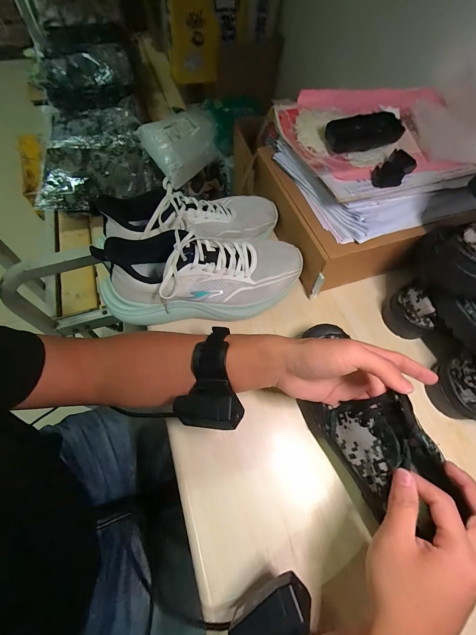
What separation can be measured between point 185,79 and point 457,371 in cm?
128.7

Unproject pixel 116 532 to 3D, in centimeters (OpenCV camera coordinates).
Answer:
(-20.0, 35.2, 44.7)

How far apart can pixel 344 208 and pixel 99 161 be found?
0.926 m

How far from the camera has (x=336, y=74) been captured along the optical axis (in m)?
1.123

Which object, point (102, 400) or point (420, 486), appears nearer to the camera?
point (420, 486)

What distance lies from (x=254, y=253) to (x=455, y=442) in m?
0.353

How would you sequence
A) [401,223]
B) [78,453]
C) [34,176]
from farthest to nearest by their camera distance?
[34,176], [78,453], [401,223]

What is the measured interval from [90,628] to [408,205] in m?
0.740

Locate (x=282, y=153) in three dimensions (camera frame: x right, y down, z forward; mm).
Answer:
(71, -266, 439)

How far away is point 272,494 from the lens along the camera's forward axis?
310 millimetres

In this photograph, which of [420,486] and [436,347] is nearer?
[420,486]

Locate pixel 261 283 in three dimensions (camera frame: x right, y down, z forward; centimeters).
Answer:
(3.3, -4.8, 38.1)

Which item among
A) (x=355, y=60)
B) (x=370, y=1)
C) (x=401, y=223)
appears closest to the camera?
(x=401, y=223)

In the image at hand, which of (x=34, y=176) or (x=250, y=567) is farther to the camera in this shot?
(x=34, y=176)

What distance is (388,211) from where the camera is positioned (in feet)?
1.247

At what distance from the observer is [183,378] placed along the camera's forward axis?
11.88 inches

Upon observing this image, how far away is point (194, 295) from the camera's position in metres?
0.359

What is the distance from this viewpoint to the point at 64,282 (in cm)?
77.5

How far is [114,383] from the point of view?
0.299 m

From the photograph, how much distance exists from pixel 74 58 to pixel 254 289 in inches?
58.97

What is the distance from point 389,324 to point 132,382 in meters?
0.360

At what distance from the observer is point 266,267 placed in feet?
1.279

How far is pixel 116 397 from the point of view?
0.304 metres
